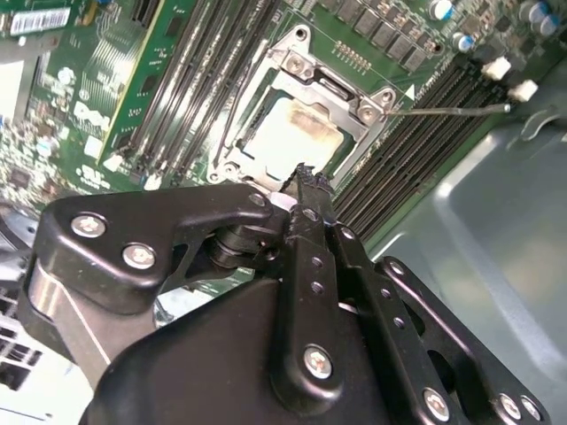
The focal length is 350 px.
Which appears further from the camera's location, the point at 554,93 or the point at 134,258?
the point at 554,93

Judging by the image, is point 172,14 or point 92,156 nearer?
point 172,14

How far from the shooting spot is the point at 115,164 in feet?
0.619

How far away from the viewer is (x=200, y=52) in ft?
0.572

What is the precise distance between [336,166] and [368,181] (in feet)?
0.079

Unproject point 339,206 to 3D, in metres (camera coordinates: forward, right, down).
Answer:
(0.225, 0.037, -0.003)

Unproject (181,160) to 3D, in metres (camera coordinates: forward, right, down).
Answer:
(0.207, -0.059, -0.030)

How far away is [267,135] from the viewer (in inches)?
7.60

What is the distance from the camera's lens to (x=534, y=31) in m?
0.170

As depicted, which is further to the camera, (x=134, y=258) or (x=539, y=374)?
(x=539, y=374)

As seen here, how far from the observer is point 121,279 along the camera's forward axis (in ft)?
0.208

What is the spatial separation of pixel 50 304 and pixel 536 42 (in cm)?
22.7

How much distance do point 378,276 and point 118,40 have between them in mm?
168

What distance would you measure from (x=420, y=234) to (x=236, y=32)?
15.3 centimetres

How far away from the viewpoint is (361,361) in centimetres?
7.6

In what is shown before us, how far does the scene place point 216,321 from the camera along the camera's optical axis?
0.068 meters

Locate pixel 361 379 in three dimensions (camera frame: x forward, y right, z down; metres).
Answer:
(0.072, 0.016, 0.035)

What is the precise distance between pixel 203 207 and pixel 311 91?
0.111 meters

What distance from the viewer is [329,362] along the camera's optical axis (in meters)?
0.064

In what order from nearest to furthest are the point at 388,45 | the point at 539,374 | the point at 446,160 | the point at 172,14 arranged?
the point at 539,374, the point at 172,14, the point at 388,45, the point at 446,160

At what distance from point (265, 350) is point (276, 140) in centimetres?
14.3

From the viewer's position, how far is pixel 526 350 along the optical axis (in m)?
0.133

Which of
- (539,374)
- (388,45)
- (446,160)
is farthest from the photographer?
(446,160)
